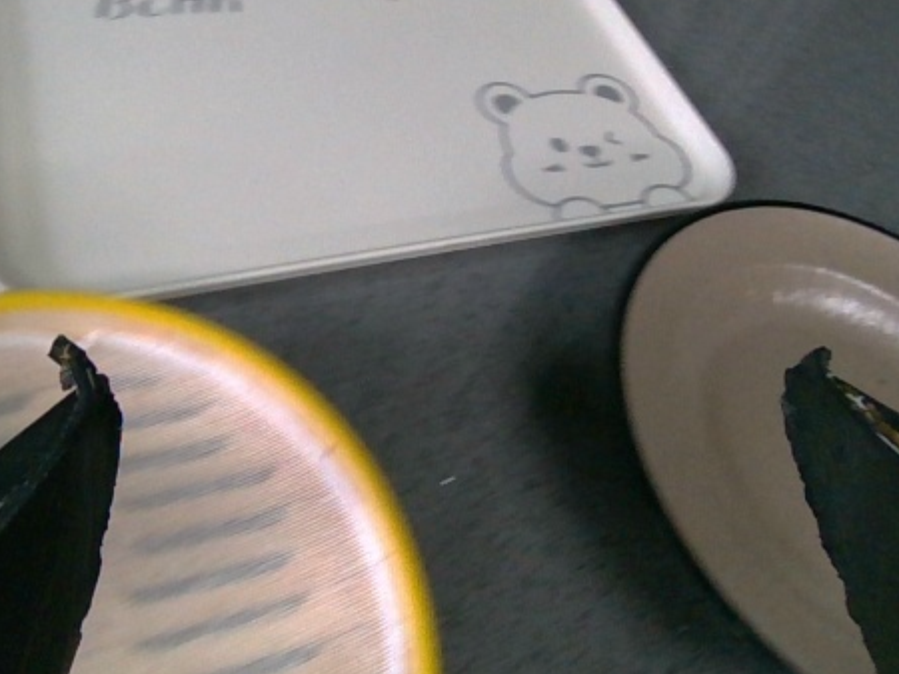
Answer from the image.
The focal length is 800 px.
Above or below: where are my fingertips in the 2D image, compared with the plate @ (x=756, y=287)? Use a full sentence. In the 2D image, the fingertips are below the plate @ (x=756, y=287).
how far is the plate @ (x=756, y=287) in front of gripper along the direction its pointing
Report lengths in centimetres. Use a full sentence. Along the gripper's pointing direction, the plate @ (x=756, y=287) lies ahead of the fingertips by 21.9 centimetres.
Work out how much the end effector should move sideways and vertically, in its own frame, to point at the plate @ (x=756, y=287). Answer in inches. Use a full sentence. Aligning the claw with the plate @ (x=756, y=287) in the gripper frame takes 6.5 inches to the right and 5.2 inches down.
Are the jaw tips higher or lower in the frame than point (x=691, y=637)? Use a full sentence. The jaw tips are higher in the frame.
